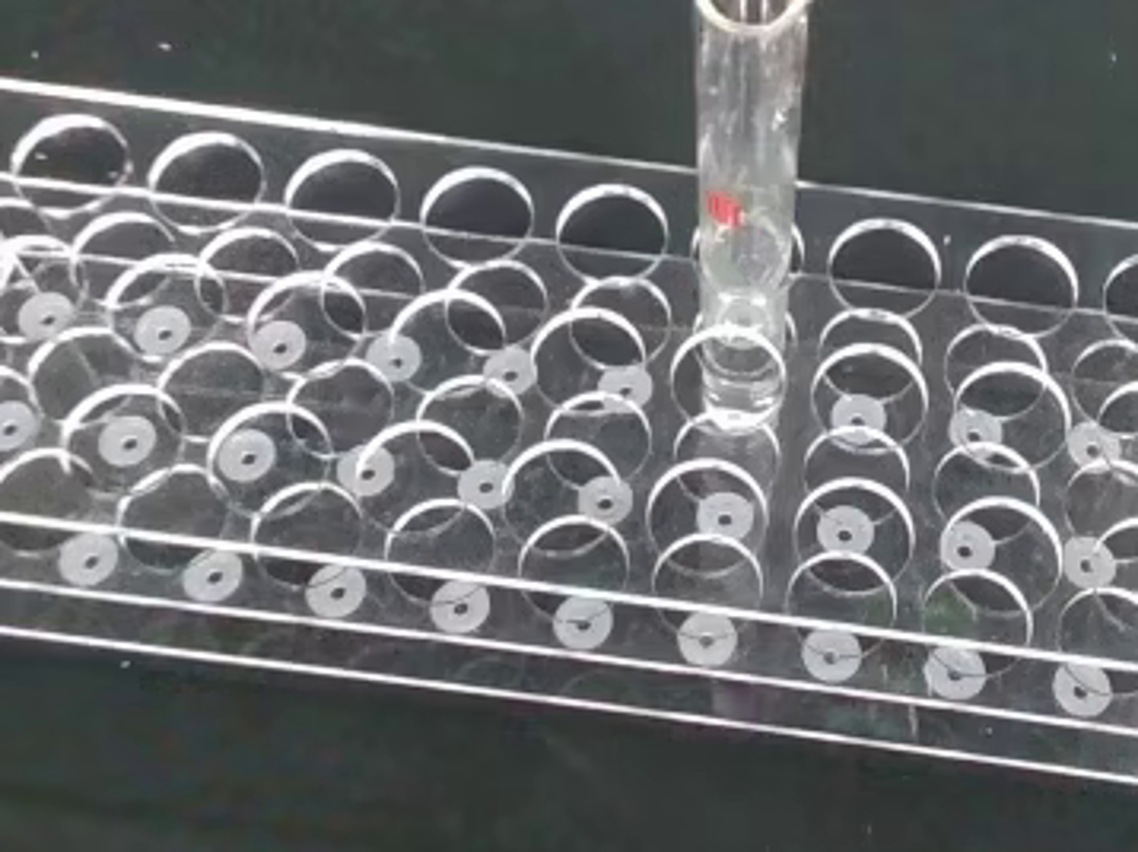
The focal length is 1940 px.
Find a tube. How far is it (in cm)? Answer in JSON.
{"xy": [751, 154], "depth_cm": 29.1}
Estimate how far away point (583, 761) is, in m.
0.363
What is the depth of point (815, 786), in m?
0.363
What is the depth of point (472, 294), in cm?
40.6
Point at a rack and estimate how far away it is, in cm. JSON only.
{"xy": [529, 631], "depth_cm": 37.3}
